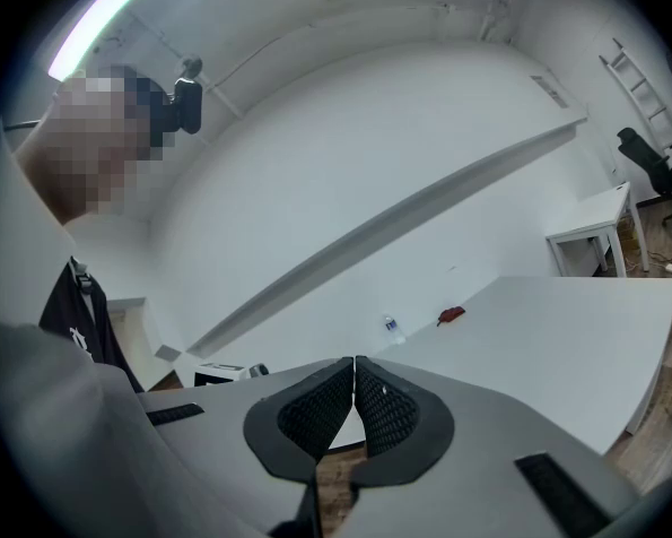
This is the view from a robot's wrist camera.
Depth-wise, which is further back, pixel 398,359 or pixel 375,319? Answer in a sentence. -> Pixel 375,319 is farther.
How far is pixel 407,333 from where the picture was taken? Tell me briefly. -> 83.7 centimetres from the camera.
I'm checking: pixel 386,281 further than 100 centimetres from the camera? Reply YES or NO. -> NO
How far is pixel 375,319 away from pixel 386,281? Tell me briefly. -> About 20.7 centimetres, straight-line.
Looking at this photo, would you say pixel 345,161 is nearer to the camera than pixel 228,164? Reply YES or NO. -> YES
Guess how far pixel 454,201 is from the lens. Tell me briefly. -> Roughly 78.0 centimetres from the viewpoint.
